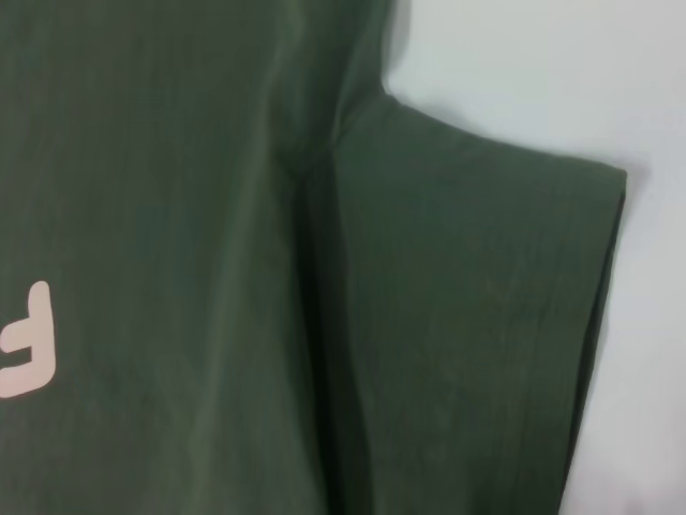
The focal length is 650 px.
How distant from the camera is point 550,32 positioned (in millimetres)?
223

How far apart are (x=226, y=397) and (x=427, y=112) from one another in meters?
0.122

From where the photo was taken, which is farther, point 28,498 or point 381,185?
point 28,498

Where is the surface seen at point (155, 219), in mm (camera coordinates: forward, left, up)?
(270, 80, 16)

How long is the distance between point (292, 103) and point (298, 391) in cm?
10.2

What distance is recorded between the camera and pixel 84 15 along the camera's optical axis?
0.313 meters

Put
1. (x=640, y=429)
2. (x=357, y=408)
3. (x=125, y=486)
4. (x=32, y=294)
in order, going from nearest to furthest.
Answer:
(x=640, y=429)
(x=357, y=408)
(x=125, y=486)
(x=32, y=294)

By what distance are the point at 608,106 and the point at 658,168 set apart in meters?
0.026

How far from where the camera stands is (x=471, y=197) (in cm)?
21.8

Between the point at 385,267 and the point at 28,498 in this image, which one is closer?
the point at 385,267

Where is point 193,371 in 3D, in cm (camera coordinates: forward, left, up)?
(24.8, 5.9, -4.3)

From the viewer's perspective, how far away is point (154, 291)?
263 mm

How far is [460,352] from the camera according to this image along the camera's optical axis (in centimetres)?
20.9

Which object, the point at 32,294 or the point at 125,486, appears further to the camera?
the point at 32,294

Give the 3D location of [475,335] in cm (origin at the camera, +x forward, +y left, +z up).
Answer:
(20.8, -4.0, -2.4)

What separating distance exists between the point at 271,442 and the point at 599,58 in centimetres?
16.4

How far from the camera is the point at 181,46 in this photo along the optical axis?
0.285 metres

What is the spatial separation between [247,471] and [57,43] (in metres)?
0.229

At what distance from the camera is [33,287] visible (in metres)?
0.289

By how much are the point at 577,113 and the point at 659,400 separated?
3.65 inches

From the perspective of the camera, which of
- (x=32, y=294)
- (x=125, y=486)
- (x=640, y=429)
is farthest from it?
(x=32, y=294)

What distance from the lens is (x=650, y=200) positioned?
199mm

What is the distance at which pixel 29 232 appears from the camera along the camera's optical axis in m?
0.297
